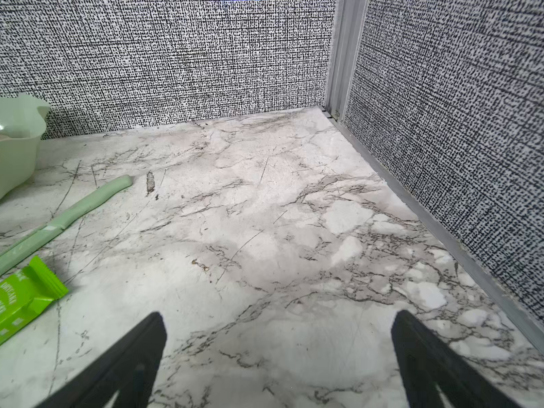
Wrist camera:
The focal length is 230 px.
Compute the distance along the gripper's forward axis from the finger tips to the green packet. [m] Tell me briefly.
0.048 m from the fingertips.
Can you see if the green packet is left of the fingertips?
yes
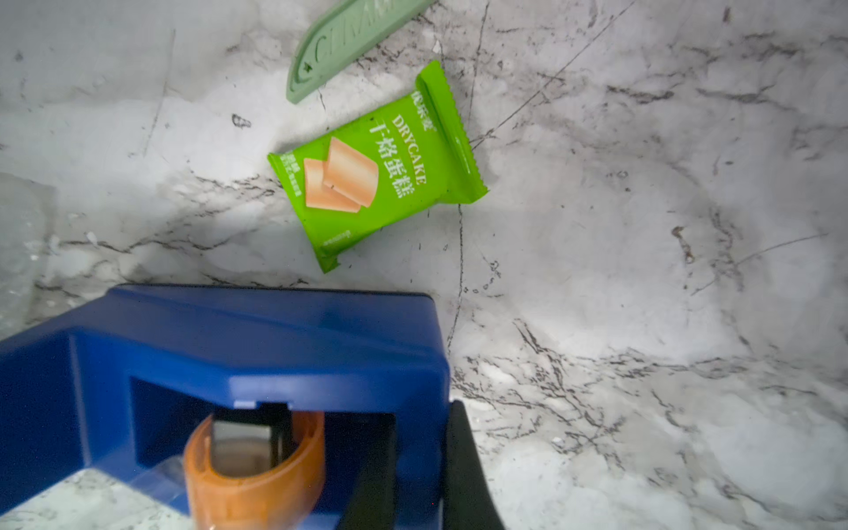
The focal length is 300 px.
Compute the distance along the gripper's forward axis from the finger tips to the green packet. [m] Tell me briefly.
0.056 m from the fingertips.
